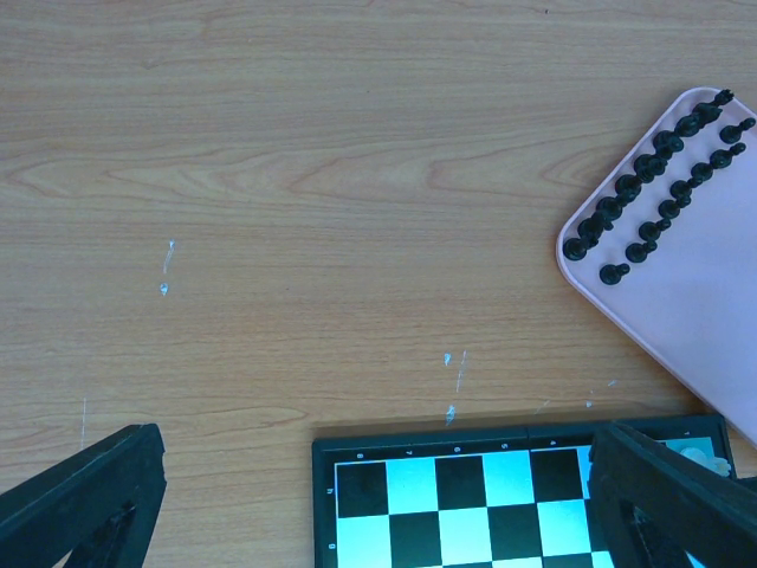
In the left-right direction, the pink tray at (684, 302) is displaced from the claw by 232 millimeters to the right.
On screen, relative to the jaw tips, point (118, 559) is lower.
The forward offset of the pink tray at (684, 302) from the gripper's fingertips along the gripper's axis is 239 millimeters.
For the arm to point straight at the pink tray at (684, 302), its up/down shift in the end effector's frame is 85 millimeters down.
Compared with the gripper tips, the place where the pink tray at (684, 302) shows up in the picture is higher.
